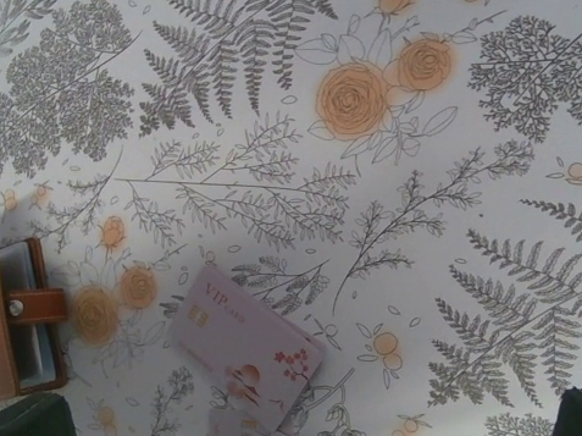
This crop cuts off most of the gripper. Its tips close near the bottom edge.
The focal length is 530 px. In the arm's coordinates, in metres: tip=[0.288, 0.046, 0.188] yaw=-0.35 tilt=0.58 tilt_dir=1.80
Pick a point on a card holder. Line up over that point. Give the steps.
Card holder: pixel (3, 308)
Going straight down, the gripper lands at: (444, 309)
Offset right in the image ≈ -0.259 m
Offset up in the image ≈ -0.004 m
Image right, in the arm's axes = (cos(yaw), sin(yaw)) = (cos(-0.35), sin(-0.35)) = (0.939, -0.343)
Image up, in the arm's axes = (-sin(yaw), cos(yaw)) = (0.343, 0.939)
Move = offset right × image right + offset up × image up = -0.259 × (0.939, -0.343) + (-0.004) × (0.343, 0.939) = (-0.245, 0.085) m
Target = tip + move = (0.288, 0.046) + (-0.245, 0.085) = (0.043, 0.131) m
Length of the move = √((-0.245)² + 0.085²) = 0.259 m
Lined up to begin with (within 0.02 m)? 0.259 ≥ 0.02, so no
